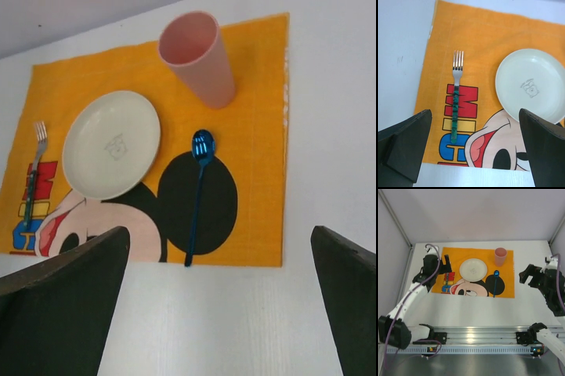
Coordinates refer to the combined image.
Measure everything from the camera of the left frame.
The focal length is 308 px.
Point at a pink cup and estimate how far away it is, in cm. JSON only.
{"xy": [200, 59], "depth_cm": 38.3}
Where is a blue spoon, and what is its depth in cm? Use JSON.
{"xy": [203, 147], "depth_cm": 46.1}
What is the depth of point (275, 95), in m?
0.47
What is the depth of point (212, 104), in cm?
48.6
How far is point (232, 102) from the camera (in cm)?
49.4
